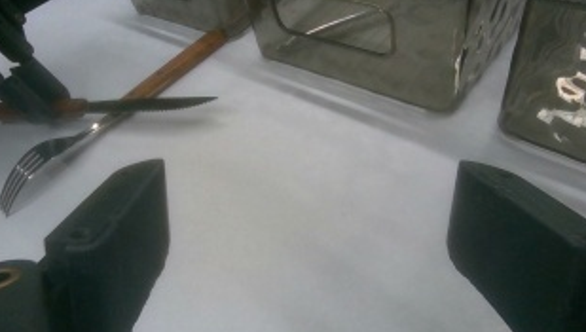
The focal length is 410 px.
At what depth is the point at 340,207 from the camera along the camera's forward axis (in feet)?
0.689

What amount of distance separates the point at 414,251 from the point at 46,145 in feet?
0.780

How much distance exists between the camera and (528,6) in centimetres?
16.9

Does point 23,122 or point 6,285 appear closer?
point 6,285

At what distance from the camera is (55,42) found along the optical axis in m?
0.396

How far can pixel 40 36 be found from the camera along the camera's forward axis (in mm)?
412

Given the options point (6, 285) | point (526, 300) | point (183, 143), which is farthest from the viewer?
point (183, 143)

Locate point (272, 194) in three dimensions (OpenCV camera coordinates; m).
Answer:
(-0.012, 0.015, 0.223)

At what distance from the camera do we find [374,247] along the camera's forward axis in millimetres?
193

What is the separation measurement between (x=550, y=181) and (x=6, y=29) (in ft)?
1.118

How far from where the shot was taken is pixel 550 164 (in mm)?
203

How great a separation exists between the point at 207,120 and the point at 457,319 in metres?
0.186

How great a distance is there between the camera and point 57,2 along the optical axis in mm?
463

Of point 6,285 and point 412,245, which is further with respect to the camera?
point 412,245

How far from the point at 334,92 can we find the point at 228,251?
0.124 meters

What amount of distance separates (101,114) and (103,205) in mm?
253

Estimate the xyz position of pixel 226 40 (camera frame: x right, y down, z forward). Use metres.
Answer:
(-0.054, -0.102, 0.332)

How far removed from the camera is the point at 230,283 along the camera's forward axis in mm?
194

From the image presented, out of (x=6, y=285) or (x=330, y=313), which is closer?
(x=6, y=285)

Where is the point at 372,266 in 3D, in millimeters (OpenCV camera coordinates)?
(35, 45, 187)

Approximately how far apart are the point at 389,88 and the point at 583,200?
4.29 inches

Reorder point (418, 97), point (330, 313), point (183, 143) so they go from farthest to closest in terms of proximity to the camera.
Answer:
point (183, 143) → point (418, 97) → point (330, 313)

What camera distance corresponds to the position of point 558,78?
0.576 ft
